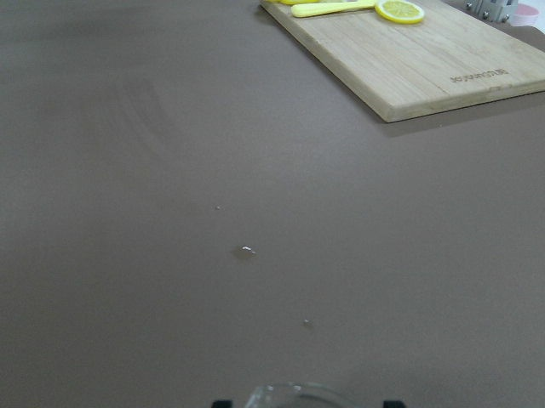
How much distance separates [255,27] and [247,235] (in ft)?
1.145

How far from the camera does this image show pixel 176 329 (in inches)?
8.02

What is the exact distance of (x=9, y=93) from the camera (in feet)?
1.190

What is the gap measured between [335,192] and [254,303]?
10.7 centimetres

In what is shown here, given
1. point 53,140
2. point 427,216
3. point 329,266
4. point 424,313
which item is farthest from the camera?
point 53,140

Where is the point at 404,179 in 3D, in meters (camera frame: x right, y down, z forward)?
(0.099, -0.017, 0.297)

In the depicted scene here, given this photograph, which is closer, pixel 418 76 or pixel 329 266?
pixel 329 266

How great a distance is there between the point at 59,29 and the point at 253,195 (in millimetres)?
373

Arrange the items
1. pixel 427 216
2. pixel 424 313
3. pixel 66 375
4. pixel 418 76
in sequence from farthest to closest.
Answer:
1. pixel 418 76
2. pixel 427 216
3. pixel 424 313
4. pixel 66 375

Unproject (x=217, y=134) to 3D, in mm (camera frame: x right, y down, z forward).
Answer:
(-47, -57, 329)

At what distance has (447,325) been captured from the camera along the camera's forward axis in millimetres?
211

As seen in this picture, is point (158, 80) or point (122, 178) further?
point (158, 80)

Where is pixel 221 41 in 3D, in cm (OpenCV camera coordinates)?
(-6.1, -19.2, 46.6)

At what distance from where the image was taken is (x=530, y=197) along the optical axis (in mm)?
288

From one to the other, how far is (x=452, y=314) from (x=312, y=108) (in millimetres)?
220

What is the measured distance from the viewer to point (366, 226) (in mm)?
261

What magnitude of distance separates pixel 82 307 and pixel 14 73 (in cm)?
30.1

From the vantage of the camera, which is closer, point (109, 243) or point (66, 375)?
point (66, 375)

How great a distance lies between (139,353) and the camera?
0.194m

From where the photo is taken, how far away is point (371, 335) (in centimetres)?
20.6

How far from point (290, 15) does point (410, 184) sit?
303 millimetres

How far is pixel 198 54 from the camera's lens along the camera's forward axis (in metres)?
0.437

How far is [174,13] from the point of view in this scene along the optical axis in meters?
0.526
